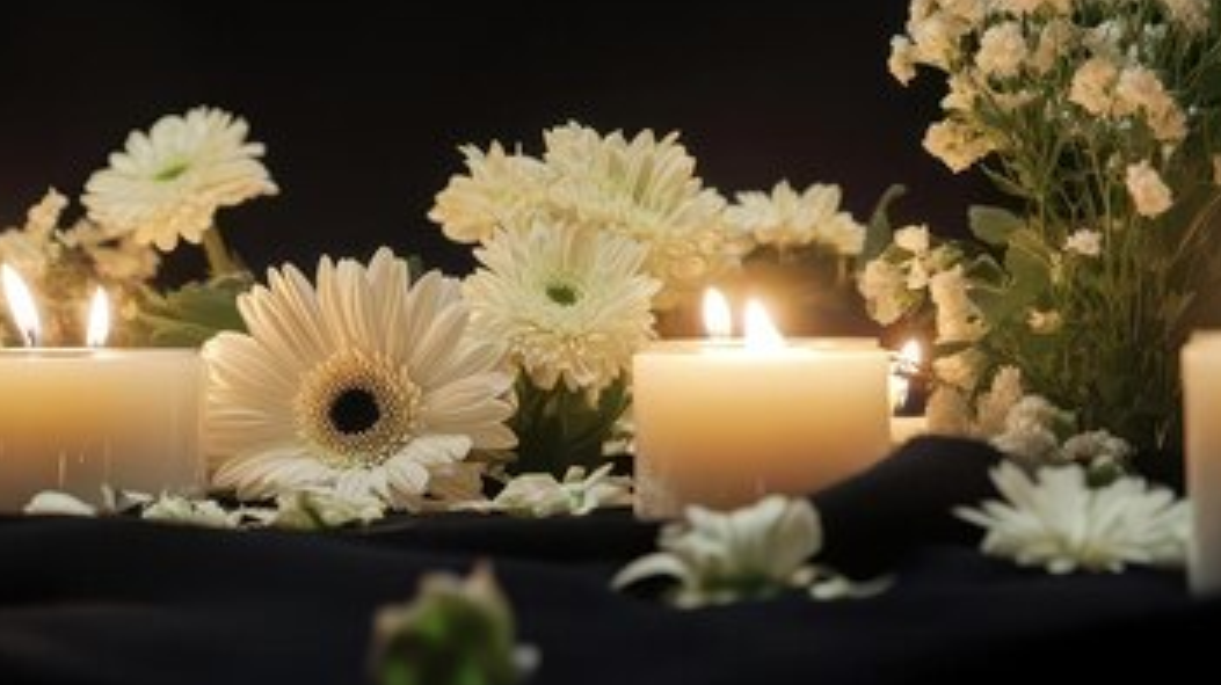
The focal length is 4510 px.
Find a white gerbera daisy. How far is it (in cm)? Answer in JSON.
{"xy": [356, 387], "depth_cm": 141.8}
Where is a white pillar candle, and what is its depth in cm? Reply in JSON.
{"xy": [74, 418], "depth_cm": 135.6}
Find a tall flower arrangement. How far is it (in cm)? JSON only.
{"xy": [1191, 81], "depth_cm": 134.1}
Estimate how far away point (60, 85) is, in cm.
168.7
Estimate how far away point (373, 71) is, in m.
1.692
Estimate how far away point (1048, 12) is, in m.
1.341
